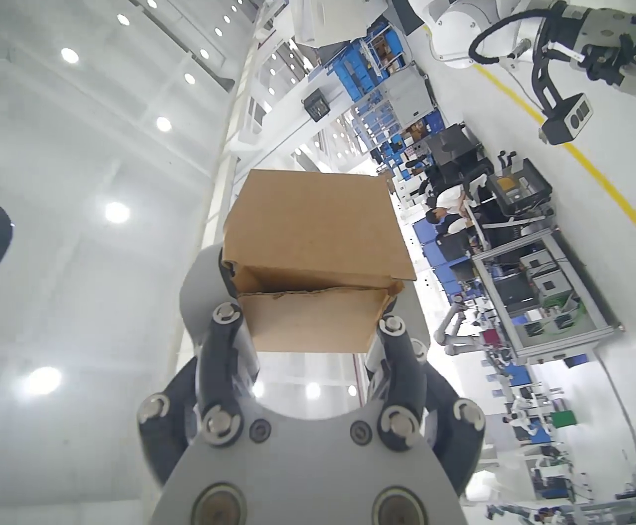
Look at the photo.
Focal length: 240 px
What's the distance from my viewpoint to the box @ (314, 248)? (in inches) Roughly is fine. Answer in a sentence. Seen from the camera, the box @ (314, 248) lies at a depth of 4 in.
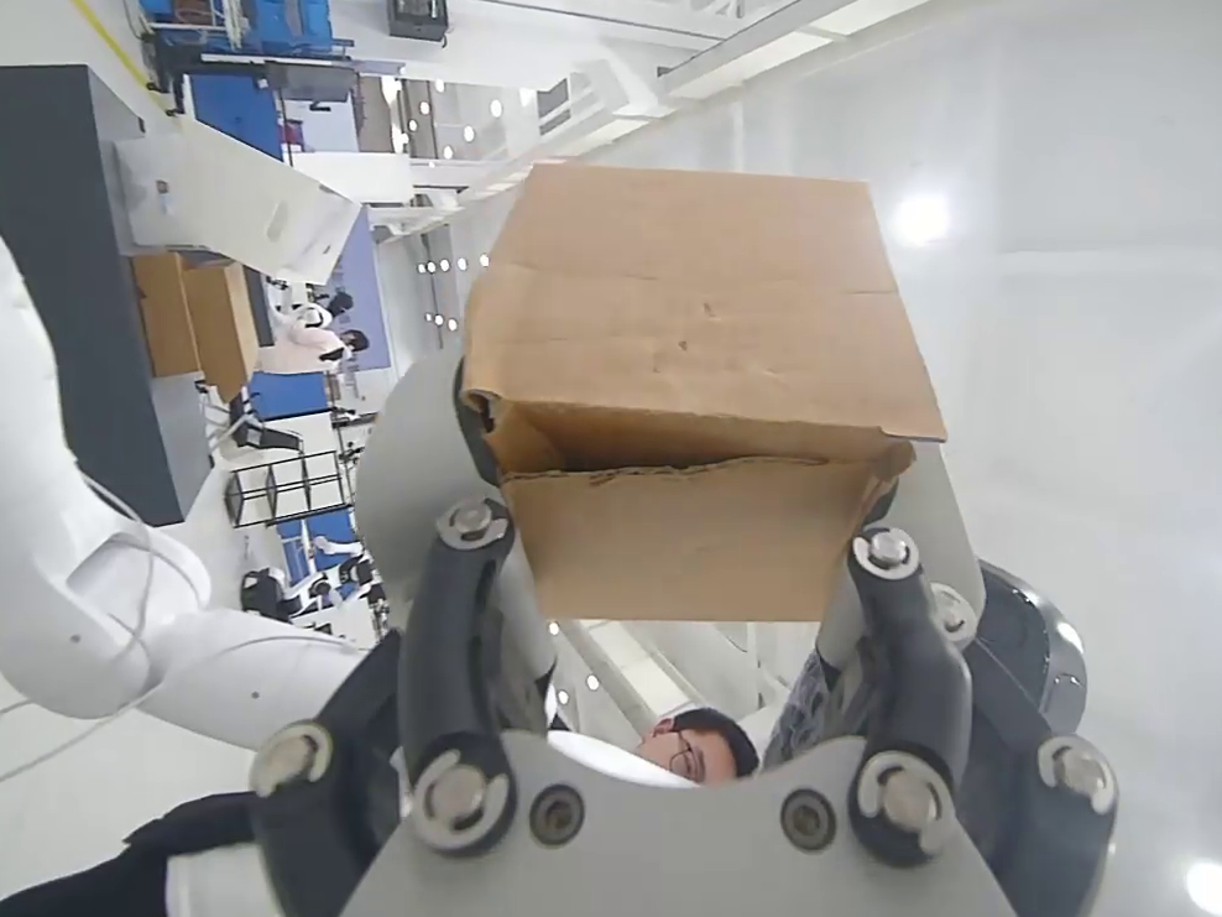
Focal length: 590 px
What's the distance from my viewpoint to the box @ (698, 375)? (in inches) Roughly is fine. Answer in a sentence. Seen from the camera, the box @ (698, 375) lies at a depth of 4 in.
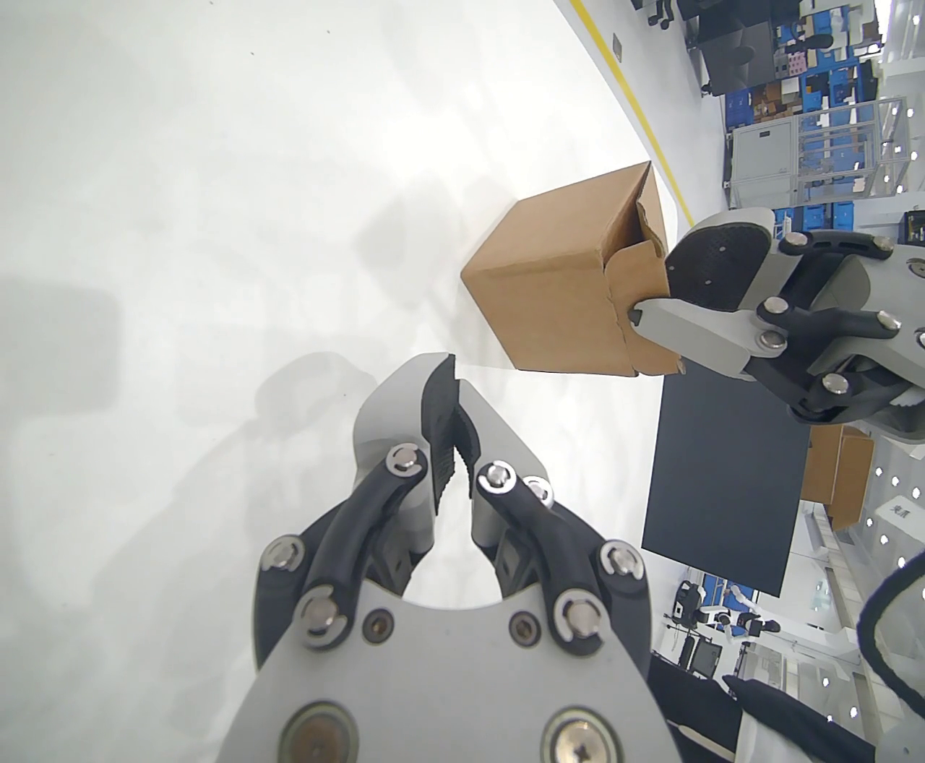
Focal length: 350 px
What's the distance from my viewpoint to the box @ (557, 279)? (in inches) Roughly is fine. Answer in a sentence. Seen from the camera, the box @ (557, 279) lies at a depth of 6 in.
